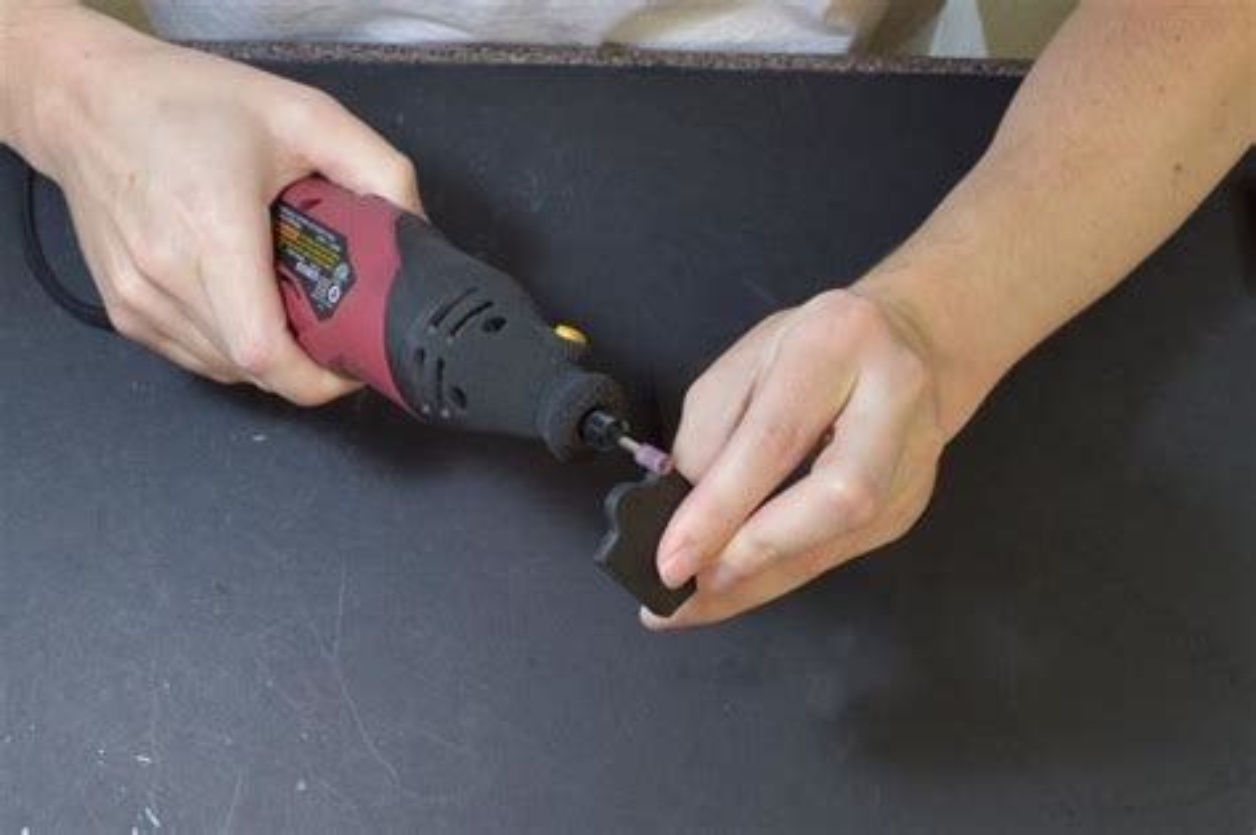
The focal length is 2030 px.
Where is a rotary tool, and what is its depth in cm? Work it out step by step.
Position in the image: (449, 348)
Edges: (30, 173), (682, 497)
Span in the image = √((682 − 30)² + (497 − 173)²) = 728 px
Physical span ≈ 22.5 cm
Distance from the camera = focal length × physical span / span in the image = 2030 × 22.5 / 728 = 62.7 cm
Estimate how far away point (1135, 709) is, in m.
0.702
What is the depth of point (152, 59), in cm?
68.4
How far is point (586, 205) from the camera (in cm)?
77.7
